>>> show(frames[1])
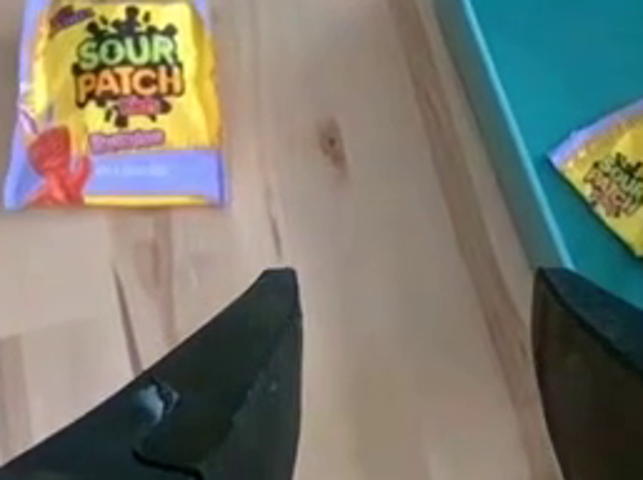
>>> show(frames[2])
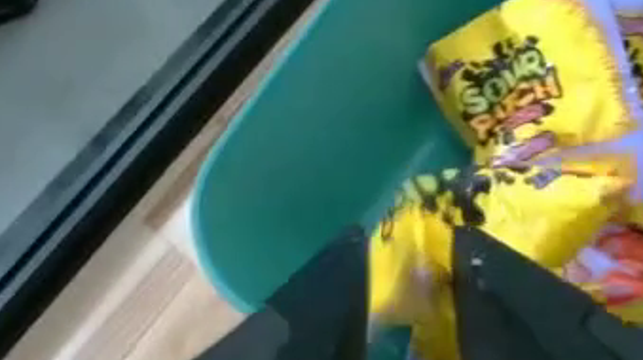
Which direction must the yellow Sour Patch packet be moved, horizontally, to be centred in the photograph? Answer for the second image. left
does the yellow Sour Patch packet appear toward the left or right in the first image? left
